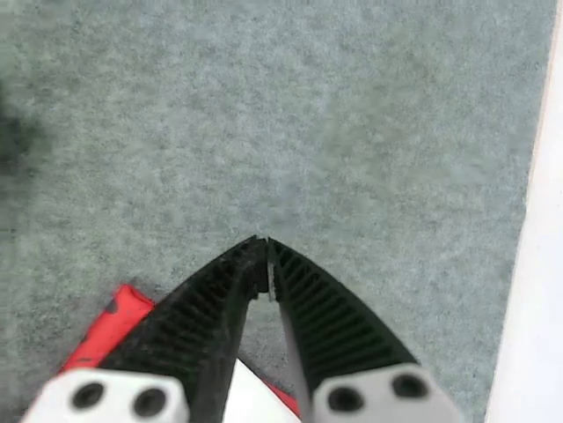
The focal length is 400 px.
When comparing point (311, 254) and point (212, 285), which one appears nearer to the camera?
point (212, 285)

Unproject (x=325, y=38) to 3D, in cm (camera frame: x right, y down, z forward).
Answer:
(3.5, -11.8, 28.3)

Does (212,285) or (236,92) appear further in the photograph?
(236,92)

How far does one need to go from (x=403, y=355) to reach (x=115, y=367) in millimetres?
60

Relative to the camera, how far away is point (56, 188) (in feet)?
0.759

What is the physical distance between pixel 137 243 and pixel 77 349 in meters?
0.069

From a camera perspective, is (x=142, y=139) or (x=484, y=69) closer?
(x=142, y=139)

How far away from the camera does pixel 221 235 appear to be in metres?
0.270

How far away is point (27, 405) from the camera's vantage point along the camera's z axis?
0.239 meters

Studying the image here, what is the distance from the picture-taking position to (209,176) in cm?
26.1

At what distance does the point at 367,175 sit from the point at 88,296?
20.9 centimetres

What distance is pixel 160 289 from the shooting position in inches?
10.22

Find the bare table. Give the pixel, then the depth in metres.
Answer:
(264, 107), 0.271 metres

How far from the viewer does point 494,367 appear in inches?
14.70

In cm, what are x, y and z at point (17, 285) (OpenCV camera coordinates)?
(-15.0, 4.6, 23.1)

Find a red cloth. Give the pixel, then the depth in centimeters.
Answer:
(119, 327), 23.8 centimeters

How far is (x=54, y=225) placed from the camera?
233mm

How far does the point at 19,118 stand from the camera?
221mm

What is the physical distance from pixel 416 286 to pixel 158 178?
0.225 metres
